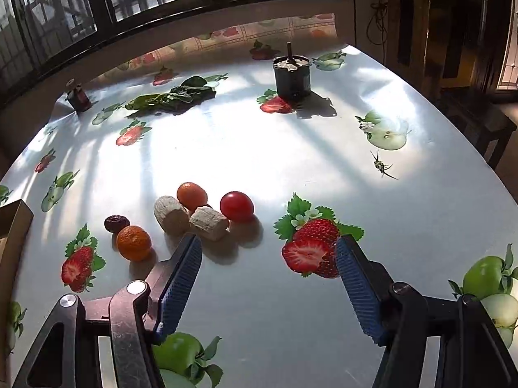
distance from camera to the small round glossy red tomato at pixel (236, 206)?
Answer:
I'd estimate 8.9 inches.
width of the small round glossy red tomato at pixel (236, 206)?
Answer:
1.3 inches wide.
